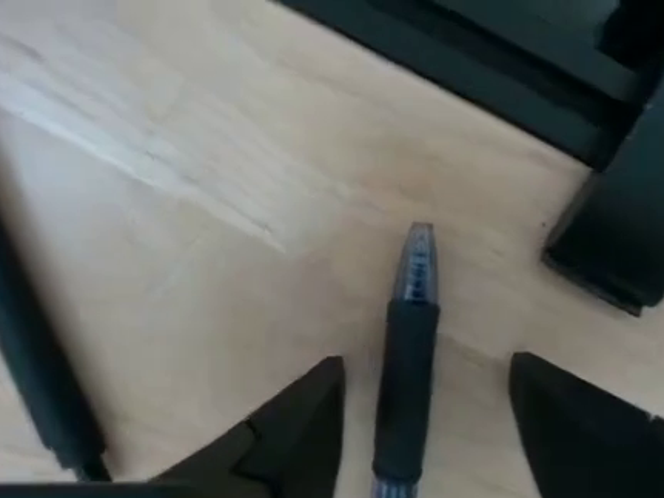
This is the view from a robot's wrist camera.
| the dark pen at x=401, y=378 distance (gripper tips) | 1.5 cm |
